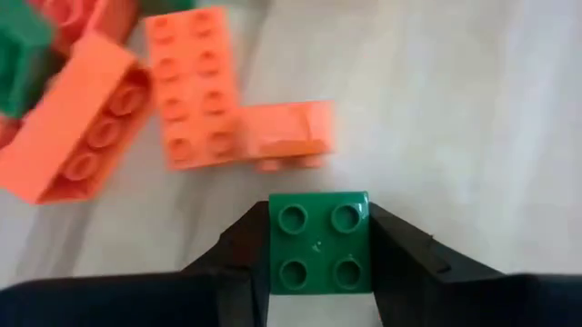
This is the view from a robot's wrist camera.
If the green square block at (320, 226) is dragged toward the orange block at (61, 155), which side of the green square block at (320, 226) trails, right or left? Right
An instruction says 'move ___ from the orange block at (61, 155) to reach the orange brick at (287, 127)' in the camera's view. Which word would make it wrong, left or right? Left
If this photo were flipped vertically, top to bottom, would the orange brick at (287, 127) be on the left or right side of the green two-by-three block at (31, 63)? Right
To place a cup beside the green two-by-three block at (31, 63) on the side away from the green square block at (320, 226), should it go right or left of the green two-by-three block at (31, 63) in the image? Left
